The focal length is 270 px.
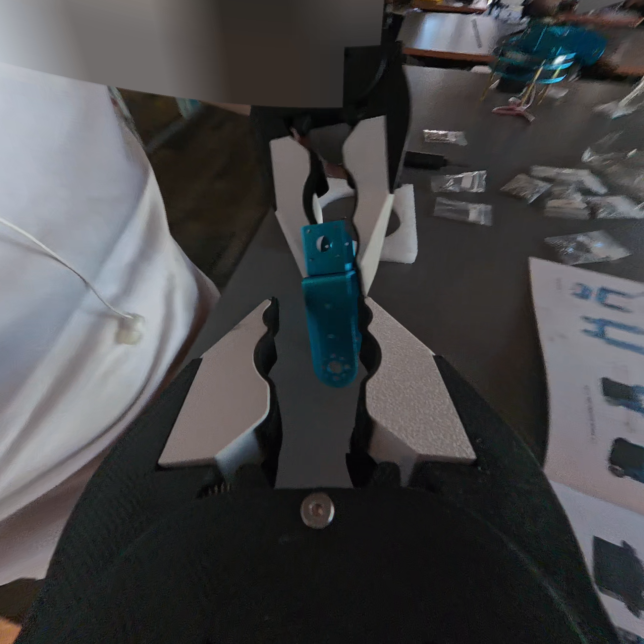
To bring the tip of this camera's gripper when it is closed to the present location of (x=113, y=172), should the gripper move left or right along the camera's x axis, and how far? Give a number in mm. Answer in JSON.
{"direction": "left", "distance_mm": 133}

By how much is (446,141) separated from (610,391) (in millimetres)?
385

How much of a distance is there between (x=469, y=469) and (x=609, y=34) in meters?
3.926

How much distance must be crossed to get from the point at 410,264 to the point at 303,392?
6.33 inches

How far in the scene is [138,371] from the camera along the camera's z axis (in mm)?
187

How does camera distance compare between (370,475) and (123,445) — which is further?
(370,475)

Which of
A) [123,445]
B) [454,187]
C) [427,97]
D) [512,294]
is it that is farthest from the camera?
[427,97]

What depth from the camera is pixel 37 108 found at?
0.428 feet

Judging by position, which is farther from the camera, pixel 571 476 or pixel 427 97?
pixel 427 97

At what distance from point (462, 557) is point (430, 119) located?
22.54 inches

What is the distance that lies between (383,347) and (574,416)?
0.551ft

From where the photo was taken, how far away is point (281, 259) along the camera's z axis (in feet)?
0.869

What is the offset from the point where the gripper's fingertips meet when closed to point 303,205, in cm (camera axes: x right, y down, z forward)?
(-1.0, -6.0, 1.7)

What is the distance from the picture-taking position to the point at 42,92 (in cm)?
13.2

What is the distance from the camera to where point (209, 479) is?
0.198ft

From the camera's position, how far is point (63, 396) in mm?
149

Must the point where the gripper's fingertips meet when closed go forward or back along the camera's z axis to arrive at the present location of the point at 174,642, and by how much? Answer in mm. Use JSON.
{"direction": "back", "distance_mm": 116}

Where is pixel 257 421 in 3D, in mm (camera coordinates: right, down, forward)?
(-17, 26, 71)

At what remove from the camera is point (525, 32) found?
1.376 feet

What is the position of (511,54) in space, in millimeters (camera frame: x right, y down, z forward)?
(300, -422, 427)

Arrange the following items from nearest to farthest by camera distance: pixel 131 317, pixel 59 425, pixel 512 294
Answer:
1. pixel 59 425
2. pixel 131 317
3. pixel 512 294

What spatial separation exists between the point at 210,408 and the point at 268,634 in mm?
48

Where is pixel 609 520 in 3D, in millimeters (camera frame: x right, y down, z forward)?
(160, 110, 150)

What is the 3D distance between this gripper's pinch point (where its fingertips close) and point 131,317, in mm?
130

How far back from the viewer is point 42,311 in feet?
0.451

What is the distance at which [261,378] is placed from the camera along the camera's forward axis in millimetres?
85

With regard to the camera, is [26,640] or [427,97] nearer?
[26,640]
